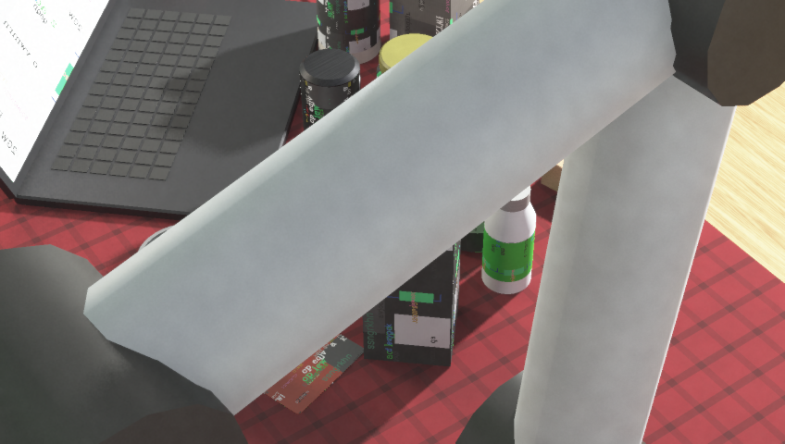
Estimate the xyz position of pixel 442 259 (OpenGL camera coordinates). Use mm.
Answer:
(38, -28, -1038)

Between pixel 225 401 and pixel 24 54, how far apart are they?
0.83 meters

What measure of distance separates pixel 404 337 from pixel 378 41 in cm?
42.4

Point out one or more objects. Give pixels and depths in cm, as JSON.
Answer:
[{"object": "laptop", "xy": [144, 99], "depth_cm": 136.1}]

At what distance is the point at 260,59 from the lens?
55.37 inches

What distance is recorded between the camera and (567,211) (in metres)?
0.75

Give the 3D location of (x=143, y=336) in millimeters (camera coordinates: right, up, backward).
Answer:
(-100, -46, -550)

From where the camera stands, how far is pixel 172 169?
1.28m

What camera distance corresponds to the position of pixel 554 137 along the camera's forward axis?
1.995 ft

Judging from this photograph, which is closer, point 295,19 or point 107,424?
point 107,424

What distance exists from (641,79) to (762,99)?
2.08m

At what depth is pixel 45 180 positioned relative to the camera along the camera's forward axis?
50.19 inches

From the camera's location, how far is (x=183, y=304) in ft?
1.82

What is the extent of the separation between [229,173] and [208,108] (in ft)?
0.33

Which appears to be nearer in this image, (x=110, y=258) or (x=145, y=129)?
(x=110, y=258)

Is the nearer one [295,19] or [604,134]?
[604,134]

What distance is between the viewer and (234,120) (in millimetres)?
1336

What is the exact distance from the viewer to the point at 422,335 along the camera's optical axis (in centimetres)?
110.0
